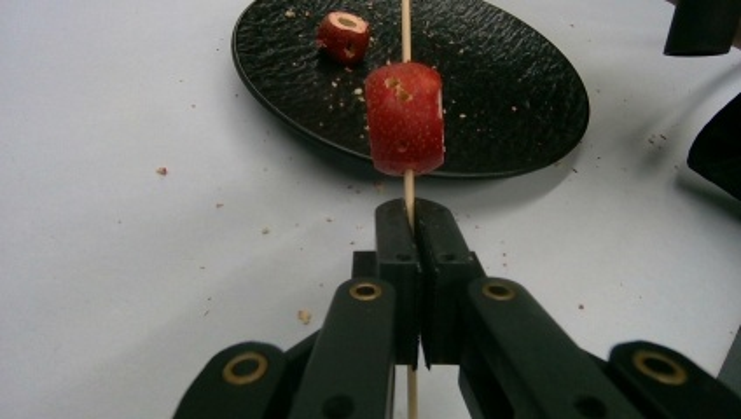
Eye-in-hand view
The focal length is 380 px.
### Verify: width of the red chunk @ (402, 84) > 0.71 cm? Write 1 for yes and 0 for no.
1

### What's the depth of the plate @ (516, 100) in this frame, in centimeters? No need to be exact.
23 cm

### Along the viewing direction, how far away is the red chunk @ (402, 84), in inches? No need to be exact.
3 in

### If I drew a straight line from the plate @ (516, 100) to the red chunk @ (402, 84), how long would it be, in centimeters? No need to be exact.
17 cm

